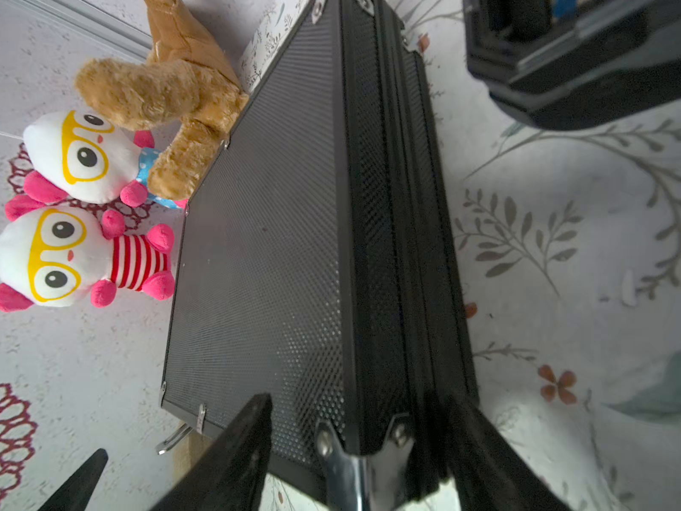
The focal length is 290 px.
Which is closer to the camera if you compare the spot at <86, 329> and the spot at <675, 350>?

The spot at <675, 350>.

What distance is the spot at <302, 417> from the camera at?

11.3 centimeters.

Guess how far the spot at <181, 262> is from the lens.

34.2 centimeters.

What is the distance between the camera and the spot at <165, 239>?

46.8 centimeters.

